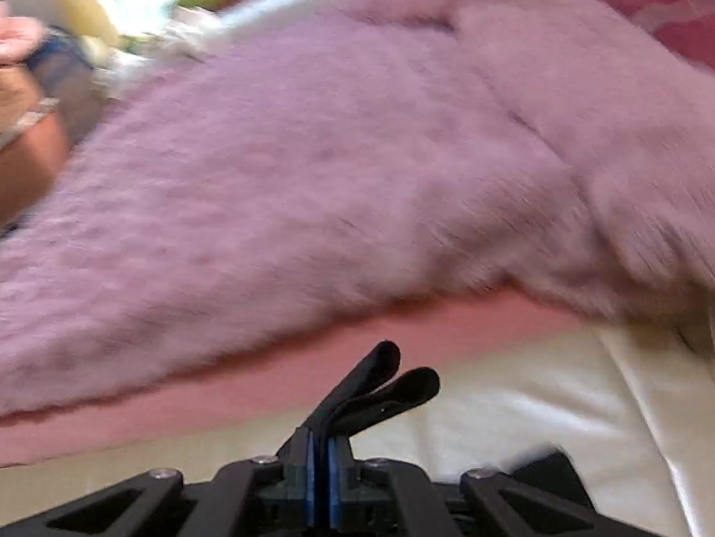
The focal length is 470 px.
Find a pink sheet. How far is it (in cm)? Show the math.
Position in the image: (269, 382)
Edge pixels: (238, 358), (253, 417)
Apparent span = √((253 − 238)² + (417 − 358)²) = 61 px
True span ≈ 7.1 cm
Depth = focal length × true span / apparent span = 470 × 7.1 / 61 = 54.7 cm
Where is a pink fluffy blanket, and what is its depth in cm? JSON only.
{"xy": [670, 200], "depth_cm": 28.6}
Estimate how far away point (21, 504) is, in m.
0.53
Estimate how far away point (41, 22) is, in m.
1.60
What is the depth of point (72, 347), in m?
0.55
